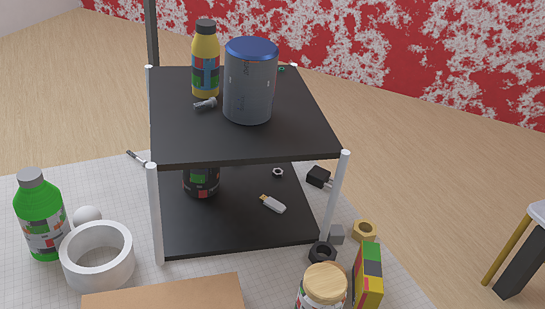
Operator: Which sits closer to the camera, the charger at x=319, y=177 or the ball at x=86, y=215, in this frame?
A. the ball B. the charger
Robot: A. the ball
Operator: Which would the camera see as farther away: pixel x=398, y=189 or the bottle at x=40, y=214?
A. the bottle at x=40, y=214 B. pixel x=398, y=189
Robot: B. pixel x=398, y=189
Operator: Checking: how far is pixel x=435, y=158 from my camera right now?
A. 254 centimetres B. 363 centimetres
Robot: A. 254 centimetres
